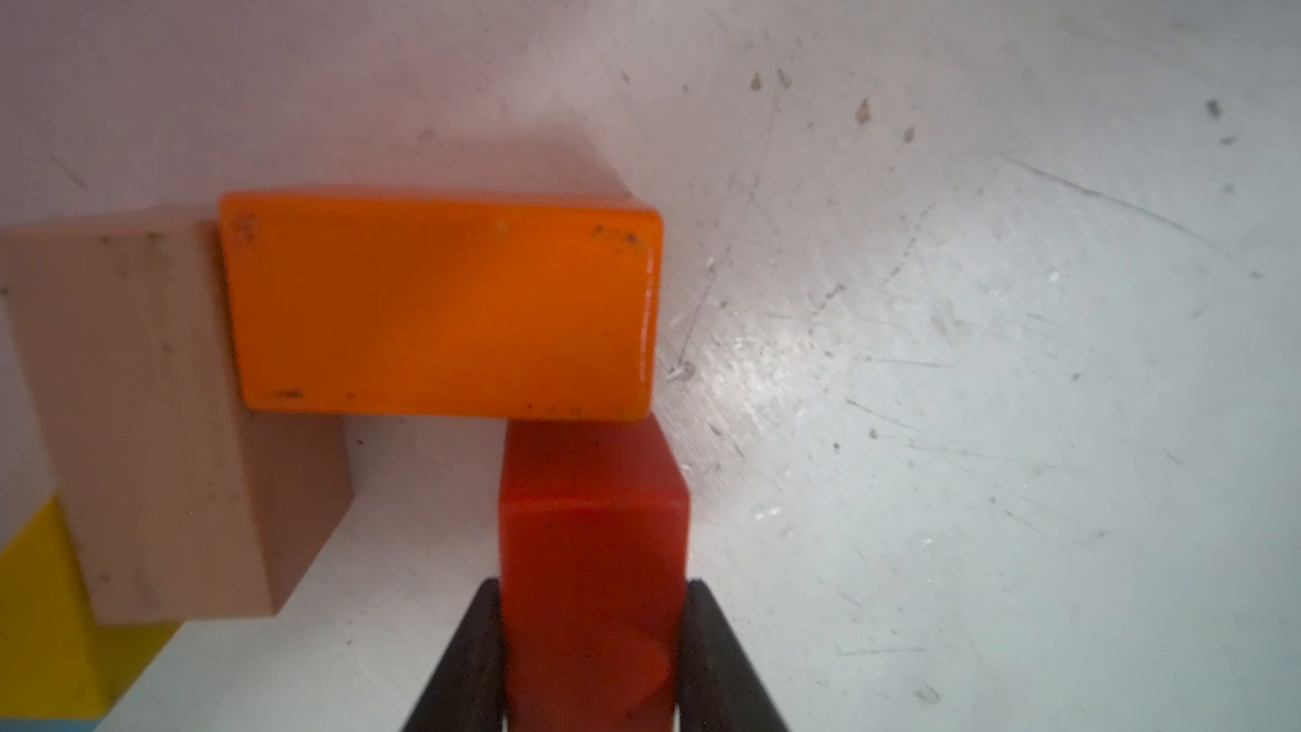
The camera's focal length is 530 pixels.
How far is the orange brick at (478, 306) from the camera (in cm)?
7.3
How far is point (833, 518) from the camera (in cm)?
11.6
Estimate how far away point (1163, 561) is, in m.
0.120
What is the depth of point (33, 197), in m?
0.096
